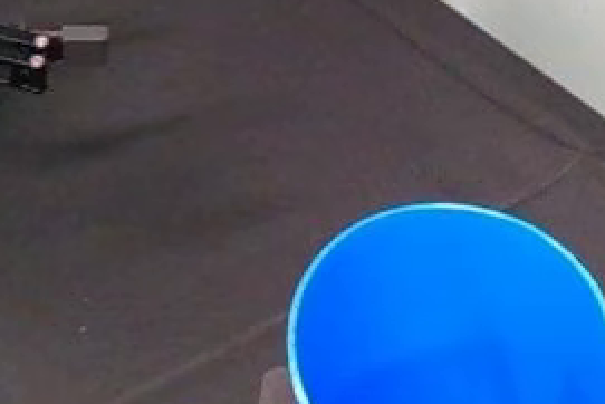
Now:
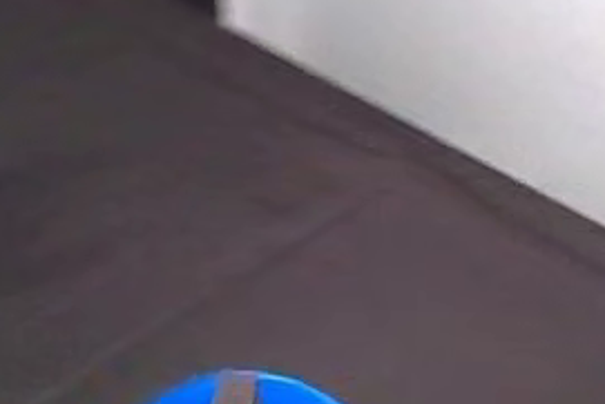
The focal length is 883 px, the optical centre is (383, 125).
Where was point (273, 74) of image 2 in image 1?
[455, 40]
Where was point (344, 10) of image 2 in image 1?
out of view
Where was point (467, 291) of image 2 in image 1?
out of view
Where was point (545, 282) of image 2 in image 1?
out of view
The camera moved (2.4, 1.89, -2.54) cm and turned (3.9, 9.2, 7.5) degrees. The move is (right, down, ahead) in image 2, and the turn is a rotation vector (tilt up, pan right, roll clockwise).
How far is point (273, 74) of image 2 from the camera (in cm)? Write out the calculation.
Same point in image 1: (455, 40)
Lens distortion: small
Corrected for the turn = (455, 40) rotated by (-3.9, -9.2, -7.5) degrees = (306, 101)
Parallax in x = 306 - 273 = 33 px
Pixels from centre = 306 - 383 = -77 px
Depth = (focal length * move right - pixels from centre * move ahead) / parallax = (883 * 2.4 - (-77) * (-2.54)) / 33 = (2119.2 - 195.58) / 33 = 1923.62 / 33 = 58.3 cm
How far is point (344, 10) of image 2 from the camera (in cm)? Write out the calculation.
Same point in image 1: out of view, so can't triangulate
Depth: about 94.3 cm
